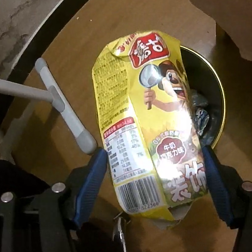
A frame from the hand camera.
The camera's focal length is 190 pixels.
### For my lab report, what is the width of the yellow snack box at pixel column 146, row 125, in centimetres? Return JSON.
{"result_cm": 5.9}

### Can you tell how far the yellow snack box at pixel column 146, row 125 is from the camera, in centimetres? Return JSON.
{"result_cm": 11.2}

